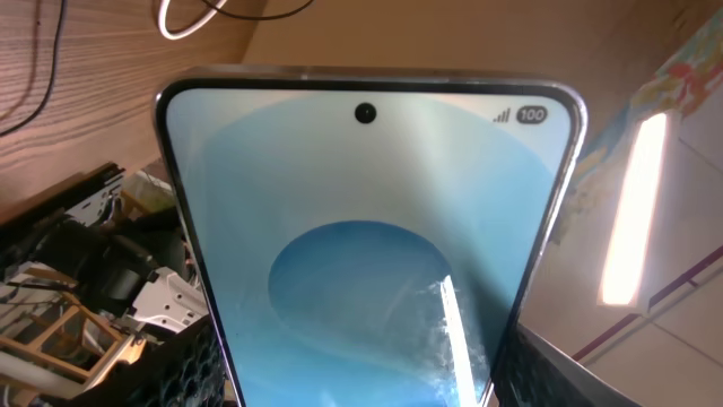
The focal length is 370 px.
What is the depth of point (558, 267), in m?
2.636
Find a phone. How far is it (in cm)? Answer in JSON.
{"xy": [369, 181], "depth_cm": 7.0}
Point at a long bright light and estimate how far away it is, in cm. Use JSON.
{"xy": [626, 249], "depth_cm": 199.4}
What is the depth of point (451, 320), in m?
0.087
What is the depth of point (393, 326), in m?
0.089
